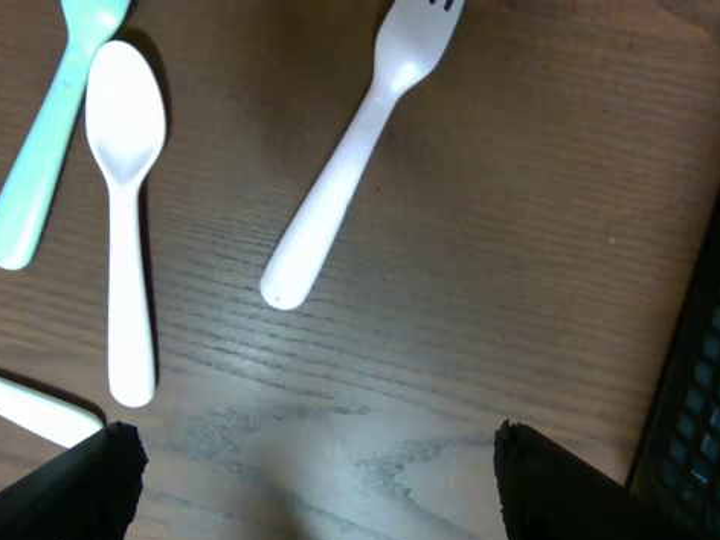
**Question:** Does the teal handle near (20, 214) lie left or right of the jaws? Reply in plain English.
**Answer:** Compared with the jaws, the teal handle near (20, 214) is off to the left.

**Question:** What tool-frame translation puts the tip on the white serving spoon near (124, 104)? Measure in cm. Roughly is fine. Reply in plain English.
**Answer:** From the current fingertip position, the white serving spoon near (124, 104) is reached by moving 8 centimeters left, 5 centimeters up and 14 centimeters forward.

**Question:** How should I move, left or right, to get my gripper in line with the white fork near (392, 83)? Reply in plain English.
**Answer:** In this image, the white fork near (392, 83) sits on the gripper's right.

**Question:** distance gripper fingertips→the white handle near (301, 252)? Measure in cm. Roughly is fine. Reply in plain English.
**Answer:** The separation between the fingertips and the white handle near (301, 252) measures 13 centimeters.

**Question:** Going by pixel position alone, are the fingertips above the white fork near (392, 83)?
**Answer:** Nope.

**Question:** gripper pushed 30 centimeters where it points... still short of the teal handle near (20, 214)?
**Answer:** Nope

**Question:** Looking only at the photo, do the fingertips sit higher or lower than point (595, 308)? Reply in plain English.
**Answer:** In the photo, the fingertips appear lower than point (595, 308).

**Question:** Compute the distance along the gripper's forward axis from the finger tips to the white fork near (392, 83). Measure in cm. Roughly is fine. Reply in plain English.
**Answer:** The axial distance from the jaws to the white fork near (392, 83) is 14 centimeters.

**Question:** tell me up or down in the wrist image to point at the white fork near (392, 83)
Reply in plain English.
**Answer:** To face the white fork near (392, 83) head-on, the arm should shift in its camera frame up.

